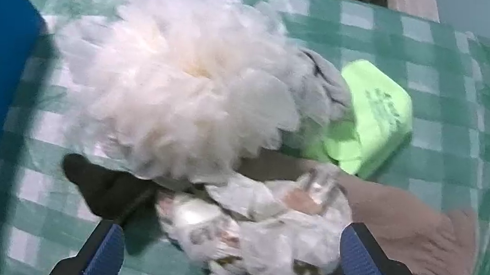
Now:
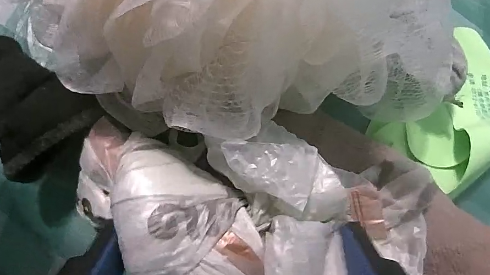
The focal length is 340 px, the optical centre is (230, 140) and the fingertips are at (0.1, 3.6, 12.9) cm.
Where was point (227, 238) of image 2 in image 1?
[226, 235]
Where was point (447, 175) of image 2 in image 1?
[355, 163]
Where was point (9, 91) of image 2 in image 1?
[94, 187]
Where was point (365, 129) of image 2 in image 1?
[298, 153]
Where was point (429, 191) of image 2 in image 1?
[338, 177]
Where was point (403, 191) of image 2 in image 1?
[325, 181]
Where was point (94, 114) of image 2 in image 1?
[153, 189]
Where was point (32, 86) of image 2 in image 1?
[110, 181]
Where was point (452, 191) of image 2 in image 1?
[359, 172]
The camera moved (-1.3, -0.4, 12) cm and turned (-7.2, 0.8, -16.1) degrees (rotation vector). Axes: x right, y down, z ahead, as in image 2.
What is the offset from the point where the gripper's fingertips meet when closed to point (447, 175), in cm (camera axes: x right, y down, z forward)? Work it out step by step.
Match in image 1: (355, 163)
Lens distortion: too large to triangulate
Depth ≈ 13.6 cm
Right of the camera ≈ 10.2 cm
Down from the camera ≈ 1.6 cm
Offset = (right, down, depth) − fingertips = (10.2, 1.6, 13.6) − (0.1, 3.6, 12.9) = (10.1, -2.0, 0.7) cm
Between the fingers? no
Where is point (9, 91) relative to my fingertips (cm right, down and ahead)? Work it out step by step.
Match in image 1: (94, 187)
Lens distortion: too large to triangulate
Depth ≈ 12.0 cm
Right of the camera ≈ -9.3 cm
Down from the camera ≈ -2.1 cm
Offset = (right, down, depth) − fingertips = (-9.3, -2.1, 12.0) − (0.1, 3.6, 12.9) = (-9.4, -5.7, -0.9) cm
Between the fingers? no
